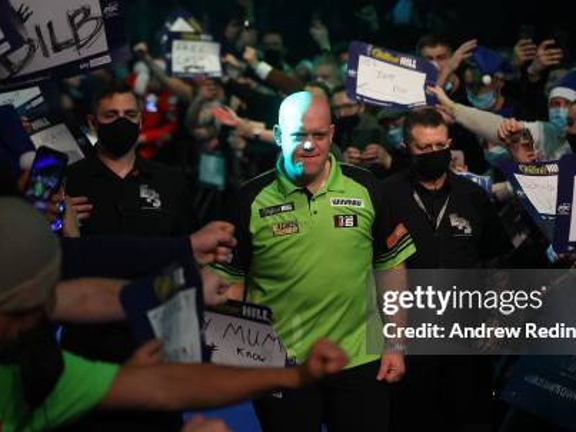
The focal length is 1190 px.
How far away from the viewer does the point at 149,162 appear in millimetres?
6343

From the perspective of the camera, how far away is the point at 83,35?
5098 millimetres

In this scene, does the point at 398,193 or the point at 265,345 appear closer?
the point at 265,345

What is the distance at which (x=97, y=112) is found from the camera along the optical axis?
20.6ft

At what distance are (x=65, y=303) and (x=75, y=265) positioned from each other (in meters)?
0.21

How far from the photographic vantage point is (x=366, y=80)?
8.04m

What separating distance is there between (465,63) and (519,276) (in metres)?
2.97

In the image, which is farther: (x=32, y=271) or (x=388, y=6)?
(x=388, y=6)

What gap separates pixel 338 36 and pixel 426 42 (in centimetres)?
732

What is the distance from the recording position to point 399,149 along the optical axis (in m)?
8.22

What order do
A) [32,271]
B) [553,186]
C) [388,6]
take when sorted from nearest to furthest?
[32,271] → [553,186] → [388,6]

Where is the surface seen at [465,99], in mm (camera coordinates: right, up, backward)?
(1302, 855, -8775)

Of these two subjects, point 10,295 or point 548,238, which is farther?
point 548,238

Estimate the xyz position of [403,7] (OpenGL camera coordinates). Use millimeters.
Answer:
(1292, 2321, -13338)

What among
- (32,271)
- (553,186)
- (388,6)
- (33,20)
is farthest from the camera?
(388,6)

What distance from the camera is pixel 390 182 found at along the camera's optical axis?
6.31 meters

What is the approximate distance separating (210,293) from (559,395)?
329cm

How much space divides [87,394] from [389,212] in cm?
296

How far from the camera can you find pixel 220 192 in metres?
14.3

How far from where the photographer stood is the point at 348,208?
5.54 metres

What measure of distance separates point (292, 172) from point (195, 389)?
2713mm

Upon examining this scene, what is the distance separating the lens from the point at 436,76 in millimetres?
7970

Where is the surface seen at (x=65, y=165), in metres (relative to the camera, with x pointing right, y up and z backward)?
(-0.83, 0.19, -4.46)
